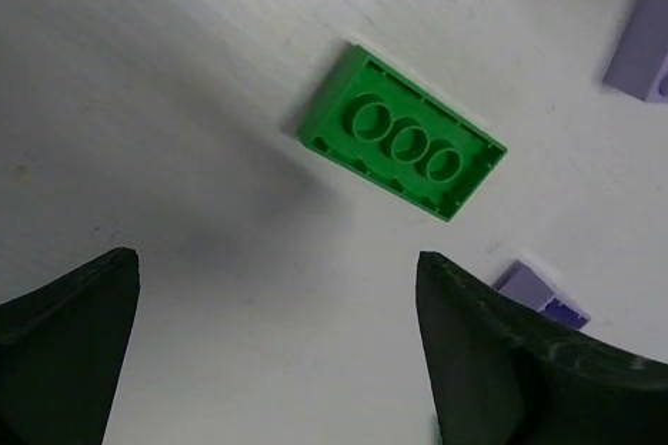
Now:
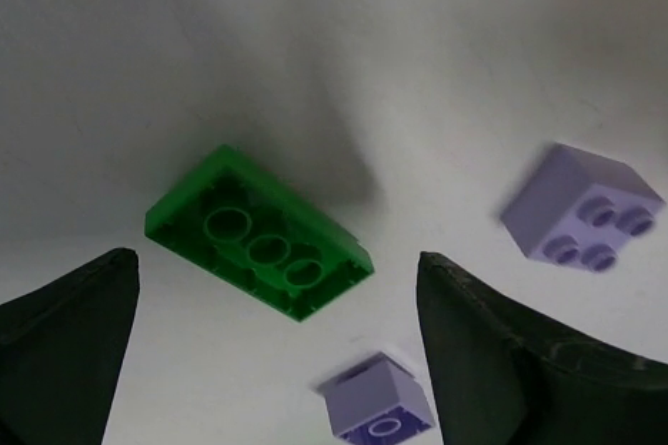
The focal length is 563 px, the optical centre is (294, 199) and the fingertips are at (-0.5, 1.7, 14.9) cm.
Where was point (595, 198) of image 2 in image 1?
out of view
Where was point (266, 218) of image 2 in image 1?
[405, 108]
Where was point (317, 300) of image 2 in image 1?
[460, 193]
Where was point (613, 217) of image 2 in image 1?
out of view
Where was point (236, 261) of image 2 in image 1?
[382, 167]
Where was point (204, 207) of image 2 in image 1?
[351, 106]
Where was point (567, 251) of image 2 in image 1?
out of view
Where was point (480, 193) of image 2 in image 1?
[581, 57]
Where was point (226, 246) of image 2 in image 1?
[373, 146]
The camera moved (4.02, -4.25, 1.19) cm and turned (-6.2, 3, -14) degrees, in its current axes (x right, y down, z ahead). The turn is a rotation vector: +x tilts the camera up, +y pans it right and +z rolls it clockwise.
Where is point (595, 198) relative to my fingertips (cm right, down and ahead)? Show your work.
Match in image 1: out of view, so can't triangulate
Depth ≈ 15.9 cm
Right of the camera = (x − centre x) × depth / focal length = (595 − 294) × 15.9 / 563 = 8.5 cm
Down from the camera = (y − centre y) × depth / focal length = (198 − 199) × 15.9 / 563 = 0.0 cm
From the fingertips = (right, down, depth) − fingertips = (8.5, 0.0, 15.9) − (-0.5, 1.7, 14.9) = (9.0, -1.7, 1.0) cm
Between the fingers? no
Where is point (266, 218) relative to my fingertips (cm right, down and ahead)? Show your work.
Match in image 1: (405, 108)
Lens distortion: small
Corrected for the turn = (405, 108) rotated by (6.2, -3, 14) degrees = (403, 73)
Parallax in y = 73 − 218 = -145 px
Pixels from centre = 73 − 199 = -126 px
Depth = (focal length × move down − pixels from centre × move ahead) / parallax = (563 × (-4.25) − (-126) × 1.19) / (-145) = (-2392.75 − (-149.94)) / (-145) = -2242.81 / (-145) = 15.5 cm
Right of the camera = (x − centre x) × depth / focal length = (266 − 294) × 15.5 / 563 = -0.8 cm
Down from the camera = (y − centre y) × depth / focal length = (218 − 199) × 15.5 / 563 = 0.5 cm
From the fingertips = (right, down, depth) − fingertips = (-0.8, 0.5, 15.5) − (-0.5, 1.7, 14.9) = (-0.3, -1.2, 0.6) cm
Between the fingers? maybe
